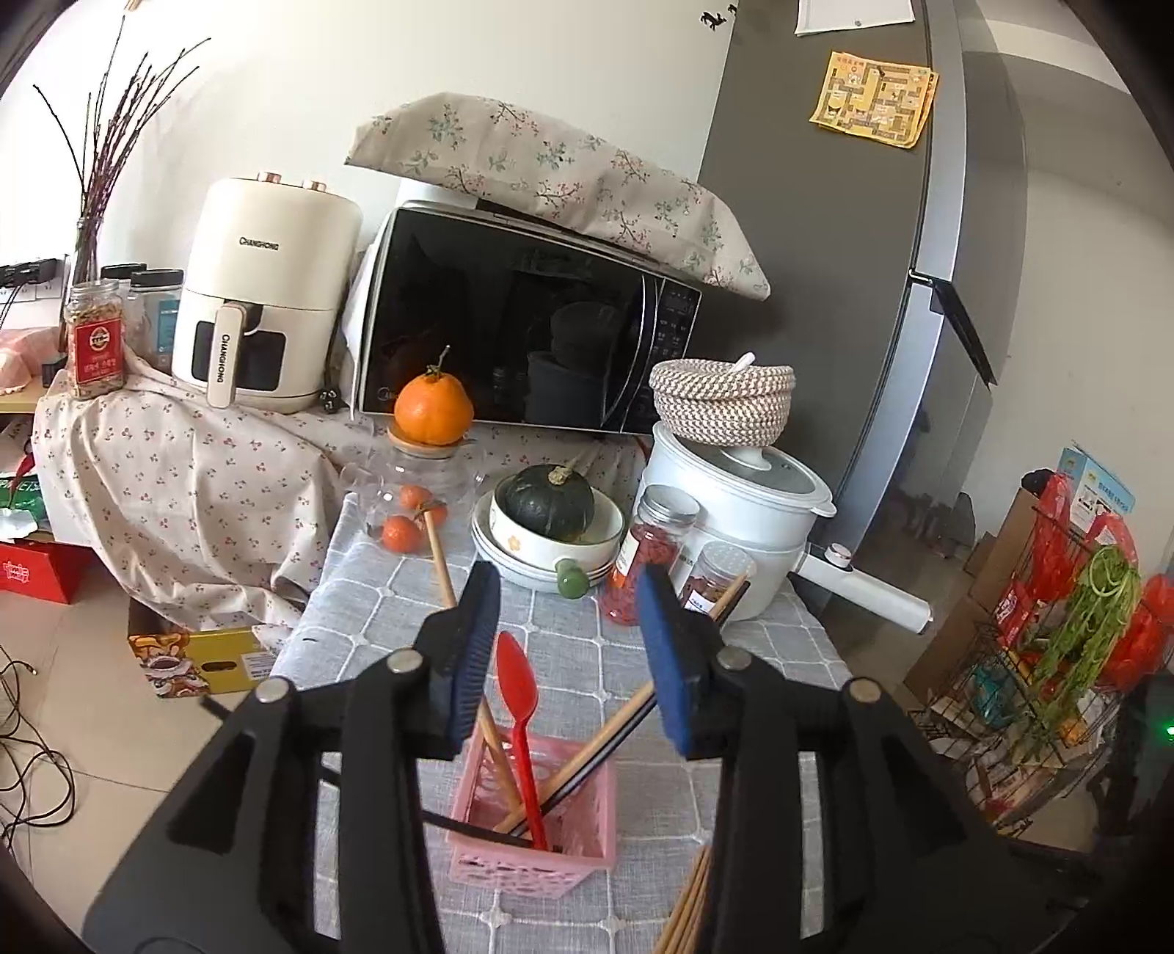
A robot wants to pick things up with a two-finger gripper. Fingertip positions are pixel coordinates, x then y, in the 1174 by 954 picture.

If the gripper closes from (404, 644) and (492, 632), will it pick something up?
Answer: No

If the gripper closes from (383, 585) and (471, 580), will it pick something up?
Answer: Yes

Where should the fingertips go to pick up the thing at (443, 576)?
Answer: [[404, 589], [454, 583]]

